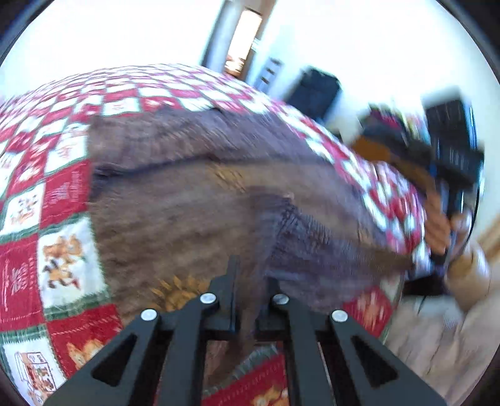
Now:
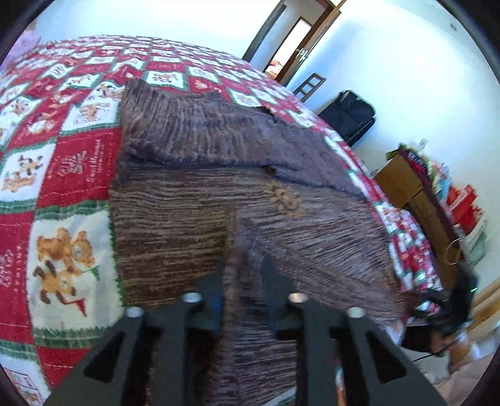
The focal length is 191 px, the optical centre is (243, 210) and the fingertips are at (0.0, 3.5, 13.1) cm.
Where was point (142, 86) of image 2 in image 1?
[100, 120]
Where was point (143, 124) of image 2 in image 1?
[103, 150]
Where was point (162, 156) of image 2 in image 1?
[120, 170]
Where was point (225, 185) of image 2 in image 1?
[172, 178]
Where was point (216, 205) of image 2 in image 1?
[165, 194]
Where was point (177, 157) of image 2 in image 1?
[132, 167]
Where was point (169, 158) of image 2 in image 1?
[126, 169]
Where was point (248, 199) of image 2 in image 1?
[193, 184]
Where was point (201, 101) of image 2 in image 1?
[150, 118]
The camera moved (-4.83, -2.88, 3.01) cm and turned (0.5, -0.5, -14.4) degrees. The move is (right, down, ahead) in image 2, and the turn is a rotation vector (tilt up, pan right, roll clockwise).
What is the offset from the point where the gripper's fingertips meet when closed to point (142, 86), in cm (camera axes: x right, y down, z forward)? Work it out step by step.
In image 1: (100, 120)
Lens distortion: too large to triangulate
Estimated depth ≈ 18.1 cm
Right of the camera ≈ -13.1 cm
Down from the camera ≈ -16.1 cm
From the fingertips = (right, down, depth) - fingertips = (-13.1, -16.1, 18.1) - (0.0, 3.5, 13.1) = (-13.1, -19.6, 5.0) cm
If I closed now, would that point be between the fingertips? no
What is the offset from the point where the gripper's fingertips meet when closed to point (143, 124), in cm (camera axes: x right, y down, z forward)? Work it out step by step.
In image 1: (103, 150)
Lens distortion: too large to triangulate
Estimated depth ≈ 14.4 cm
Right of the camera ≈ -9.2 cm
Down from the camera ≈ -7.9 cm
From the fingertips = (right, down, depth) - fingertips = (-9.2, -7.9, 14.4) - (0.0, 3.5, 13.1) = (-9.2, -11.4, 1.3) cm
If I closed now, would that point be between the fingertips? no
